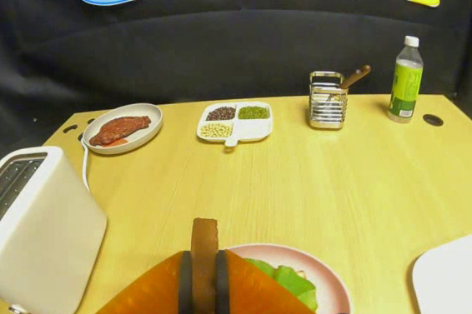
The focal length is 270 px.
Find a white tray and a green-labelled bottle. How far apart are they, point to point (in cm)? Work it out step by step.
White tray: at (248, 129), depth ≈ 53.5 cm
Green-labelled bottle: at (407, 62), depth ≈ 42.1 cm
Difference in the image plane ≈ 36.1 cm
Depth difference = 53.5 − 42.1 = 11.4 cm
Total distance = √(difference in the image plane² + depth difference²) = √(36.1² + 11.4²) = 37.9 cm
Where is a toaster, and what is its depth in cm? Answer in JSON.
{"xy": [22, 235], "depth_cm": 19.6}
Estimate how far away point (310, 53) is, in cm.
63.2
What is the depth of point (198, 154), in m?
0.502
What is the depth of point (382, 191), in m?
0.352
